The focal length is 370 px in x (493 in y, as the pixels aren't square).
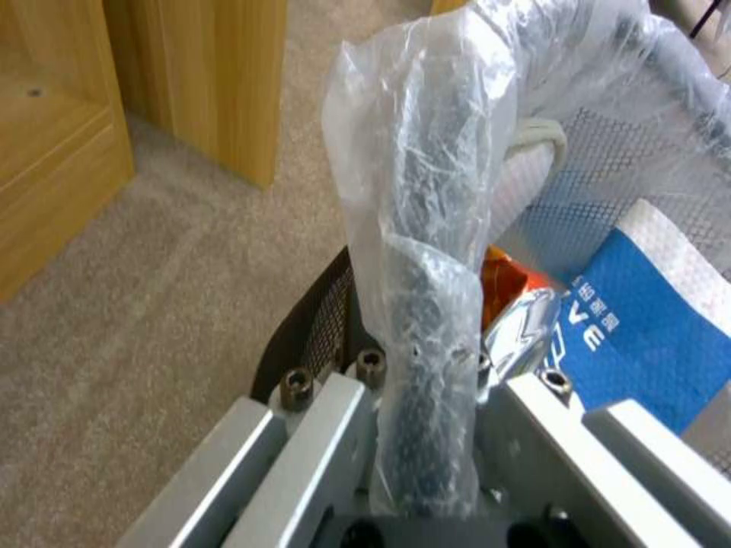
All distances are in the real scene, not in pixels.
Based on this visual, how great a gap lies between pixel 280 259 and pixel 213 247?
0.09 m

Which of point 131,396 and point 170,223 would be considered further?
point 170,223

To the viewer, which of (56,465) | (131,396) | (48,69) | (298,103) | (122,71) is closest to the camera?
(56,465)

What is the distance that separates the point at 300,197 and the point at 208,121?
0.16 metres

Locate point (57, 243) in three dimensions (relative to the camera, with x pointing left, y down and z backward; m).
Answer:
(0.366, -0.030, -0.436)

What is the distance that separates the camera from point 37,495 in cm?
32.5

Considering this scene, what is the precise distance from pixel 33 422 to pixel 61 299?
10.9 centimetres

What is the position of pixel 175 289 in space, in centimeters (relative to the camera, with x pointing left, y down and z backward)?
(23.5, 1.2, -46.0)

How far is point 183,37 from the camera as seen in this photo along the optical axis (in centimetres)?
48.5

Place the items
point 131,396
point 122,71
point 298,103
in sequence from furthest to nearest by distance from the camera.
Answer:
point 298,103 > point 122,71 > point 131,396

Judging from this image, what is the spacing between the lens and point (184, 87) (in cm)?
52.8

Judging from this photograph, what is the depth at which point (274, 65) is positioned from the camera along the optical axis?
0.47 metres

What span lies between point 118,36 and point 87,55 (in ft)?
0.41

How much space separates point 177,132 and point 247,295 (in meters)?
0.26

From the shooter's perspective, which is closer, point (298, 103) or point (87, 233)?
point (87, 233)

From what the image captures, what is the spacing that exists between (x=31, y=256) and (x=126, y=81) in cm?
25.6

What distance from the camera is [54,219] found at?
0.42 metres

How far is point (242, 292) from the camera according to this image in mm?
484

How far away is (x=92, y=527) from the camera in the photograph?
0.32m

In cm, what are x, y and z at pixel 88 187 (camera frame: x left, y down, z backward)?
(34.2, -8.3, -45.5)

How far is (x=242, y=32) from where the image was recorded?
45.3 centimetres

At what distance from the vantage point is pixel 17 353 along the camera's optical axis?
376 millimetres
